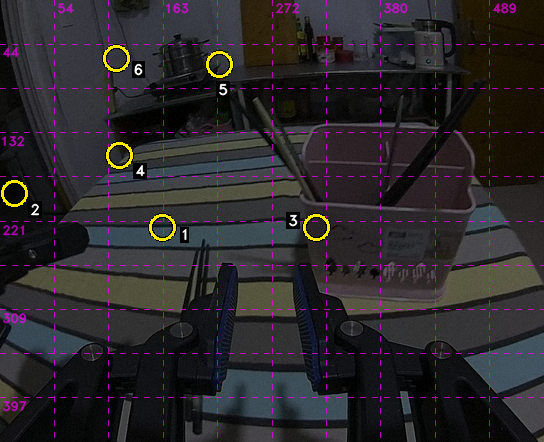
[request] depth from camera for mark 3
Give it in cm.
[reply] 24.3
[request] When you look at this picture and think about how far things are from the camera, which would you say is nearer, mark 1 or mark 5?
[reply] mark 1
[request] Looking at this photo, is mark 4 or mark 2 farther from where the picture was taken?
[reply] mark 2
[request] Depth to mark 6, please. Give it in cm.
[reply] 130.6
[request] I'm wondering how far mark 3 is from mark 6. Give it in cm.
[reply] 165.7
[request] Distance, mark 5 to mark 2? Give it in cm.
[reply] 268.3
